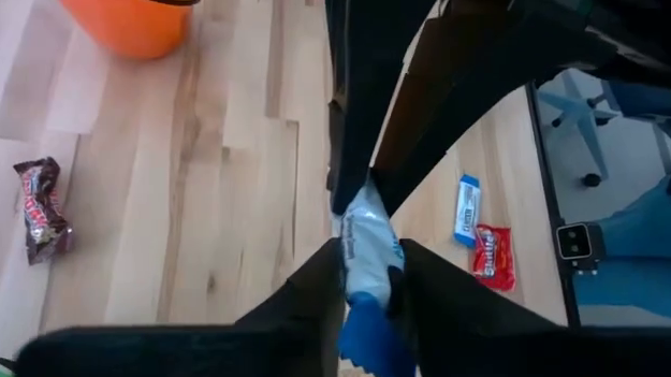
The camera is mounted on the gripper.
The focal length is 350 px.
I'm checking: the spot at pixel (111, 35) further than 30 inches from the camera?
no
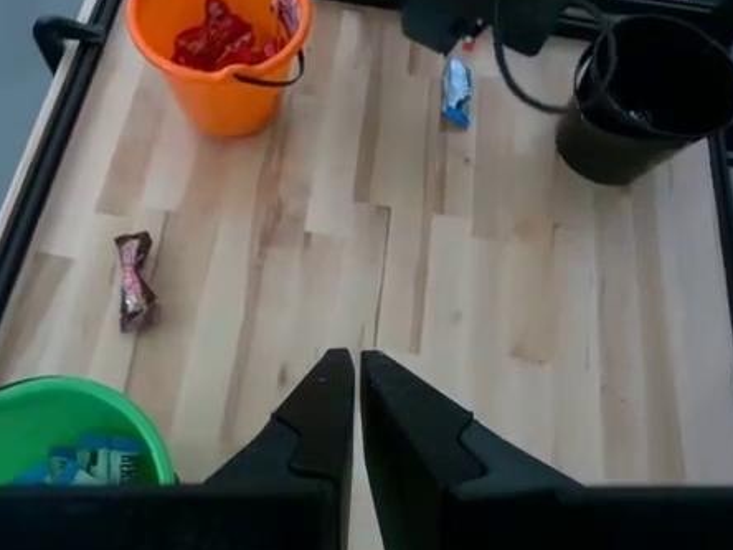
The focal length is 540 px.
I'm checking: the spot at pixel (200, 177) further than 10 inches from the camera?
yes
